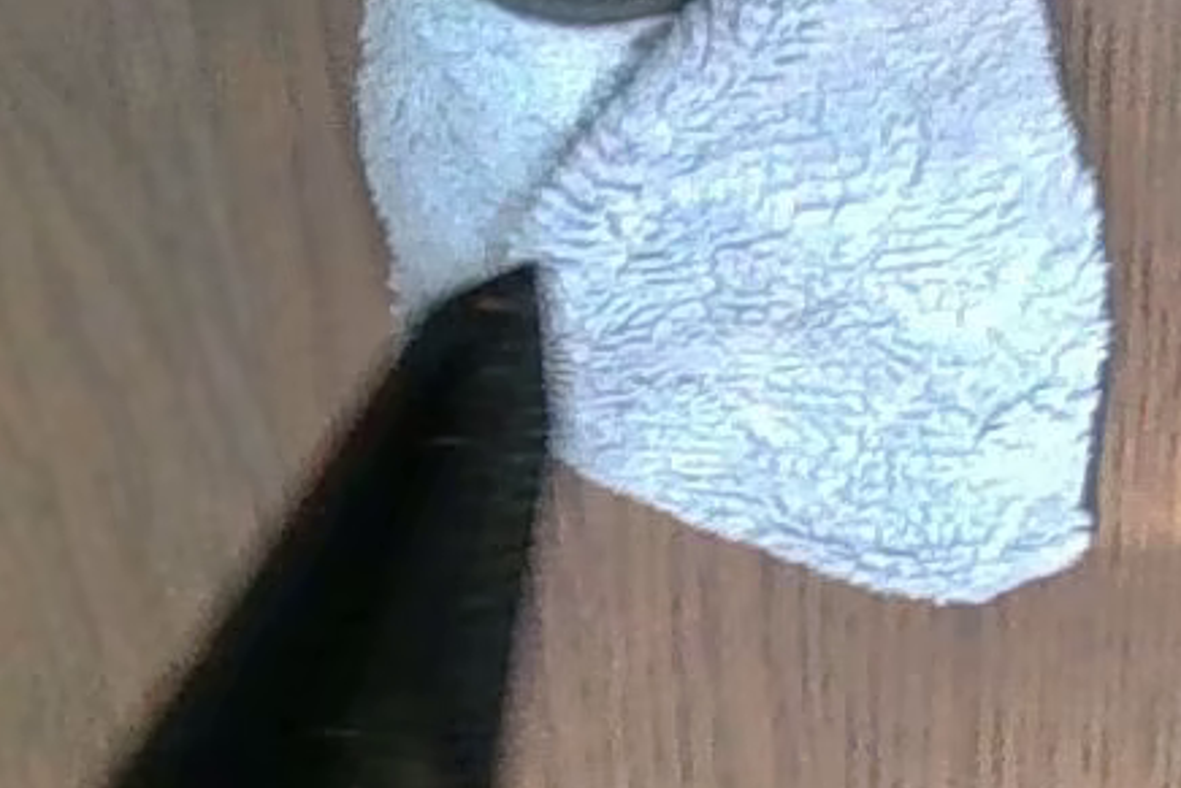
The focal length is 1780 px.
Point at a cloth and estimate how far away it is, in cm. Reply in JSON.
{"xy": [711, 104], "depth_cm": 23.4}
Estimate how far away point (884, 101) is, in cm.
24.6
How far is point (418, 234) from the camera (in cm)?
26.2
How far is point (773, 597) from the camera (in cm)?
33.9
